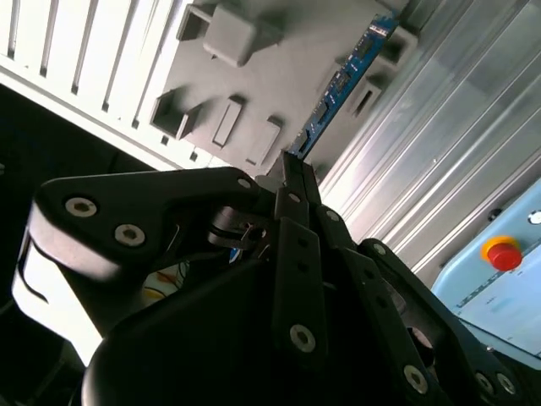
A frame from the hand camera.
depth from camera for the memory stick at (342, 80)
approximately 16.1 cm

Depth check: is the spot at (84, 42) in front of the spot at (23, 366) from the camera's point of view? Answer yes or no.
yes

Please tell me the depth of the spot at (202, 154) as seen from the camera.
approximately 40.7 cm

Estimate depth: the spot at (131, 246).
approximately 7.2 cm

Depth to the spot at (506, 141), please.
approximately 34.6 cm

